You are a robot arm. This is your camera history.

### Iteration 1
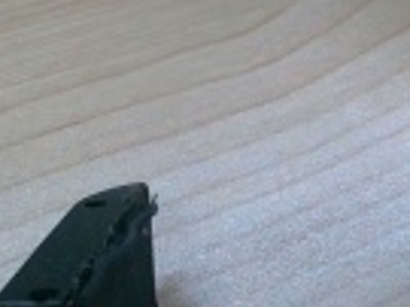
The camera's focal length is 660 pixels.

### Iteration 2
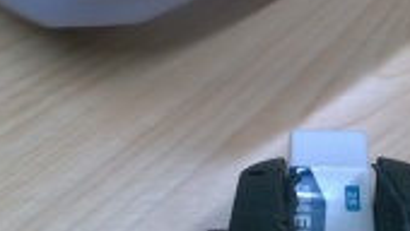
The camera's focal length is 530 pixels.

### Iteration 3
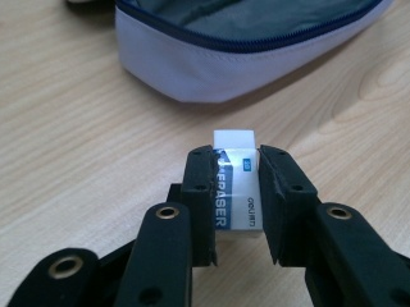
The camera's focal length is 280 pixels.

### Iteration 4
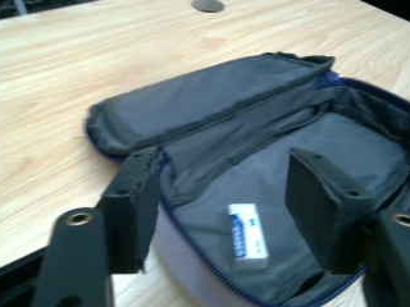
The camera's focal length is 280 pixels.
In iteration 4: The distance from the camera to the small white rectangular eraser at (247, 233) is 16.9 cm.
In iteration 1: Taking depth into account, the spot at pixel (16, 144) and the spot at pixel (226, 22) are 4.9 cm apart.
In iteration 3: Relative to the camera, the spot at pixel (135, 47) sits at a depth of 15.1 cm.
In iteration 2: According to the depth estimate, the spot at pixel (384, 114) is 12.7 cm from the camera.
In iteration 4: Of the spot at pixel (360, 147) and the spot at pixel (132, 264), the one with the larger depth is the spot at pixel (360, 147).
